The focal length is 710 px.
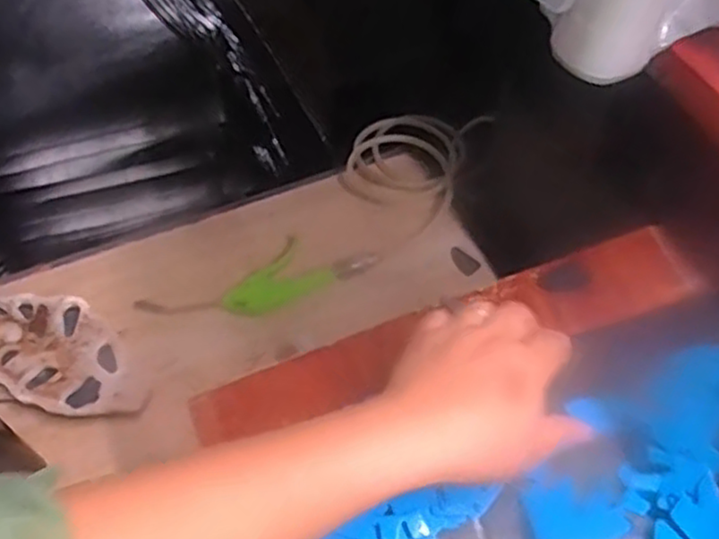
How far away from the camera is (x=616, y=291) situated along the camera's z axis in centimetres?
51.7

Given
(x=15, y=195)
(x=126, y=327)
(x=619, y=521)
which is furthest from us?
(x=15, y=195)

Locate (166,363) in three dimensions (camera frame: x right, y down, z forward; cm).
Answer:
(-21.2, 10.4, 76.8)

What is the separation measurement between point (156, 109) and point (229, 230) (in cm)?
28.4

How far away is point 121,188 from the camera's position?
103.4cm

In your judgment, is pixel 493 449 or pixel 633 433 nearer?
pixel 493 449

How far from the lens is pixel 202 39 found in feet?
3.385

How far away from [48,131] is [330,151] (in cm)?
49.8

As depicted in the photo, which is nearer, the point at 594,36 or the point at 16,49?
the point at 594,36

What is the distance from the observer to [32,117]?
995mm

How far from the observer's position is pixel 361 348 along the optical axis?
49.7 centimetres

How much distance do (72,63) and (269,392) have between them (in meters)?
0.778

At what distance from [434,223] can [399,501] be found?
49.7 centimetres

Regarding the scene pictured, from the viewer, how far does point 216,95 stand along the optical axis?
105.0 centimetres

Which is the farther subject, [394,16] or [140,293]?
[394,16]

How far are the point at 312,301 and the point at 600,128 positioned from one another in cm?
36.1

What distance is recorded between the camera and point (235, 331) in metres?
0.801

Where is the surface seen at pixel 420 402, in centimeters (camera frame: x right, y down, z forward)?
(3.0, 6.6, 35.7)

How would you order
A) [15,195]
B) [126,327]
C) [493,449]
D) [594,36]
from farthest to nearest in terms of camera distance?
[15,195]
[126,327]
[493,449]
[594,36]

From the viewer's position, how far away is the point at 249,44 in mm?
1379

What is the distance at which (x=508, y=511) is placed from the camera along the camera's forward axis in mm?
419

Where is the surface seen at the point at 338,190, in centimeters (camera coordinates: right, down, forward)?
(-2.7, -10.4, 93.1)

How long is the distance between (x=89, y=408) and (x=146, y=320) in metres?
0.137
